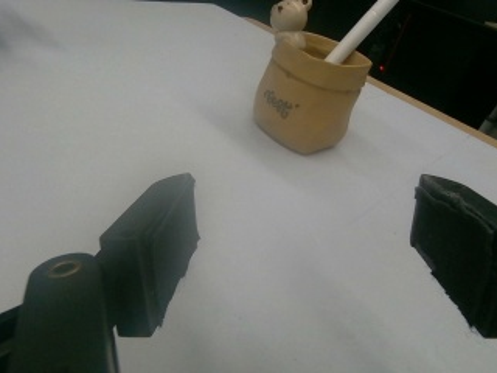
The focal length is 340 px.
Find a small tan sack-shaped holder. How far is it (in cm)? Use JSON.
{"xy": [308, 89], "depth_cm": 24.7}
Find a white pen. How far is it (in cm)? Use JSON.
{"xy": [345, 45], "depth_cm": 25.9}
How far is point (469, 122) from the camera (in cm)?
154.1
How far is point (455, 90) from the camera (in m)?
1.538
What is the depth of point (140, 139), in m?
0.242
